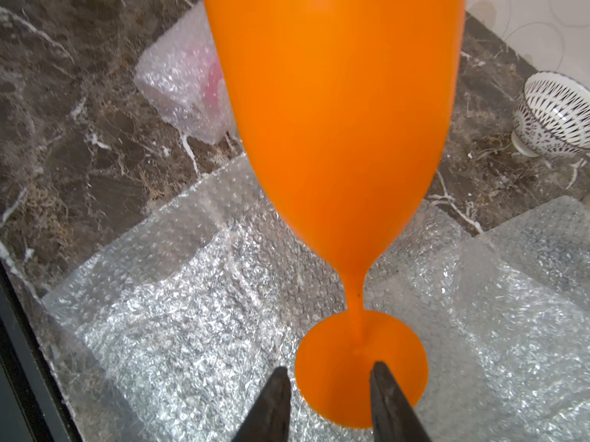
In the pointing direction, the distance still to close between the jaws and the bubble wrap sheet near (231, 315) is 11.3 cm.
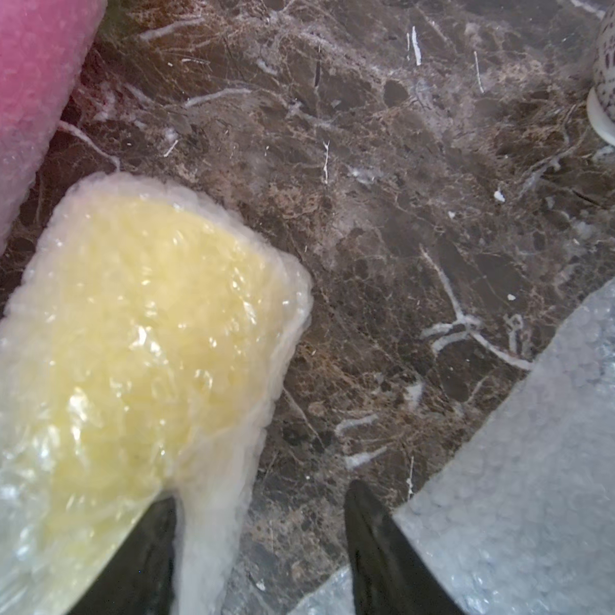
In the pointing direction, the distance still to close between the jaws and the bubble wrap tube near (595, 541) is 4.3 cm.
